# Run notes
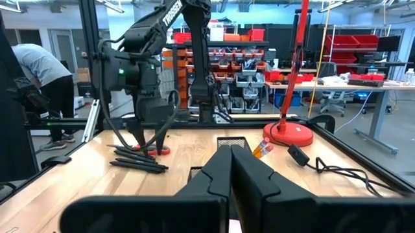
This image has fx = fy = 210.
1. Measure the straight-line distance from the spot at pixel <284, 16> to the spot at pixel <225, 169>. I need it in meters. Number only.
5.13
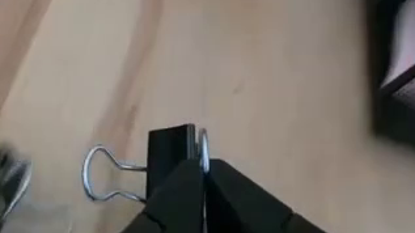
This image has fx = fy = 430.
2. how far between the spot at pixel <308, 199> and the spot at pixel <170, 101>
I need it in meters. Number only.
0.07
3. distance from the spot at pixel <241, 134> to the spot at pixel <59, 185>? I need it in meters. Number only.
0.08
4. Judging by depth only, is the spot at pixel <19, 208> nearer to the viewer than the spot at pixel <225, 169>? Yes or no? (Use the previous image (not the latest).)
no
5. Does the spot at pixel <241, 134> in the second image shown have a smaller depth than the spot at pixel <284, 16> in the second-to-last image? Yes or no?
yes
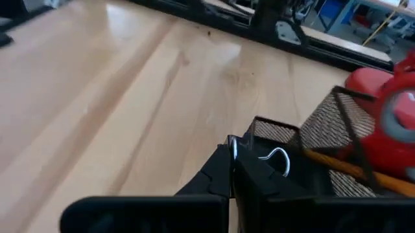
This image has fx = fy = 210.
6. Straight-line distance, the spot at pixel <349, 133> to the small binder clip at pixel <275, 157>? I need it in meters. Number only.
0.08
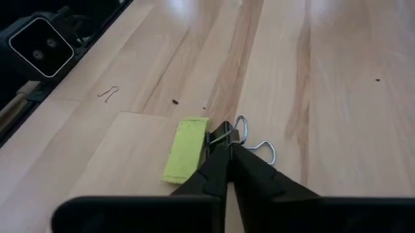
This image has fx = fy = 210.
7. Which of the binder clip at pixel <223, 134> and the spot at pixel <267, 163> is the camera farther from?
binder clip at pixel <223, 134>
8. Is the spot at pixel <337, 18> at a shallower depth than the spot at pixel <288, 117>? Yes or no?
no
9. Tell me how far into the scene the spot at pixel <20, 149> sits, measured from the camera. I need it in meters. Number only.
0.17
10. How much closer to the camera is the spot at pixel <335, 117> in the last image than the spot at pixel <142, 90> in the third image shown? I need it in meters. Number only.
0.14
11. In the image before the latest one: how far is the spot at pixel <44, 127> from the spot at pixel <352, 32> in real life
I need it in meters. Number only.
3.68
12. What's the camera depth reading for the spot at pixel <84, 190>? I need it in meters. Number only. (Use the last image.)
0.14
